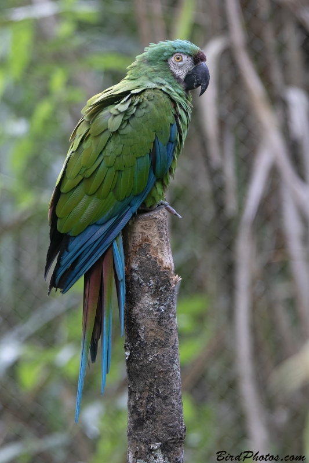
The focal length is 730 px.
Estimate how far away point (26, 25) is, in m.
1.02
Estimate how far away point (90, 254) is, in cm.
77.5
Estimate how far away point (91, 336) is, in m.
0.76
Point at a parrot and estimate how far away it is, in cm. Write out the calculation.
Pixel: (117, 181)
Edge pixels: (76, 421), (163, 42)
Apparent span = √((163 − 76)² + (421 − 42)²) = 389 px
Actual span ≈ 43.0 cm
Distance = focal length × actual span / apparent span = 730 × 43.0 / 389 = 80.7 cm
